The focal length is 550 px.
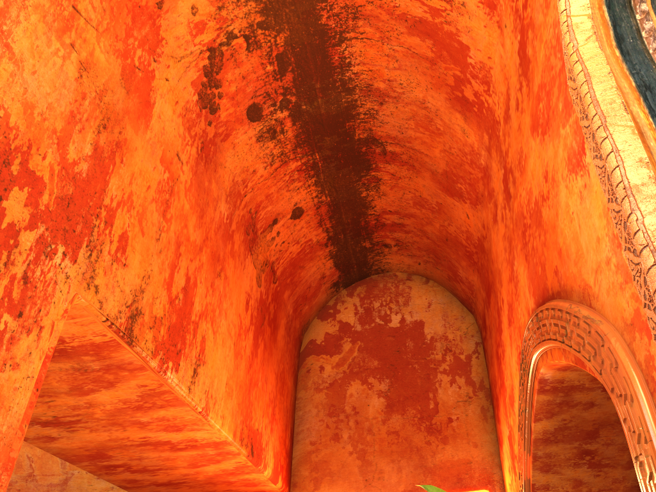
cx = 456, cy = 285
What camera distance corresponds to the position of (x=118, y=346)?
259 cm

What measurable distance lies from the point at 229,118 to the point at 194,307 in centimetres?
142

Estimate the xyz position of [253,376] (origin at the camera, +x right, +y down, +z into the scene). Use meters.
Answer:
(-1.65, 0.73, 4.39)

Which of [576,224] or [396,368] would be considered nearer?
[576,224]

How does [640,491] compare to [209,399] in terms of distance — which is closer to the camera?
[209,399]

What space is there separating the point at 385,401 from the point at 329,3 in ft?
12.3

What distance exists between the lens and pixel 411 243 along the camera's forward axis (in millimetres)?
6149

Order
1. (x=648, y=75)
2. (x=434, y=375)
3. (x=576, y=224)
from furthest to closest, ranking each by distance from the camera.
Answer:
(x=434, y=375) > (x=576, y=224) > (x=648, y=75)

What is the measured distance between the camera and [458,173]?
189 inches

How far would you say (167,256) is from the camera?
120 inches

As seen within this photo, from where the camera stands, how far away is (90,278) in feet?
7.55

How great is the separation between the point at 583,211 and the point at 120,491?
17.4 ft

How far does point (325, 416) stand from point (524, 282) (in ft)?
10.3

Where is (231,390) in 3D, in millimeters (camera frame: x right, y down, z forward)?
(-1605, 748, 3872)

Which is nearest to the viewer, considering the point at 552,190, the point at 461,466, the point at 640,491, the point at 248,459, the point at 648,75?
the point at 648,75

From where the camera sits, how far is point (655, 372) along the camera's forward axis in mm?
1619

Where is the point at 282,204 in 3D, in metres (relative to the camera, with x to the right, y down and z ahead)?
(-1.59, -0.72, 4.85)

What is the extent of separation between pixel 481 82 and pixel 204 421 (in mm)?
2889

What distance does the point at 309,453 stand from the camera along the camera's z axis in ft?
17.9

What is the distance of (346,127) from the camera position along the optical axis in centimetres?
477

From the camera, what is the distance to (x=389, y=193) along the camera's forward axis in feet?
18.1

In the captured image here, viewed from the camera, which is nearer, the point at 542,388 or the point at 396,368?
the point at 542,388

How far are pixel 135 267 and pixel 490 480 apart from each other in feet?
12.6
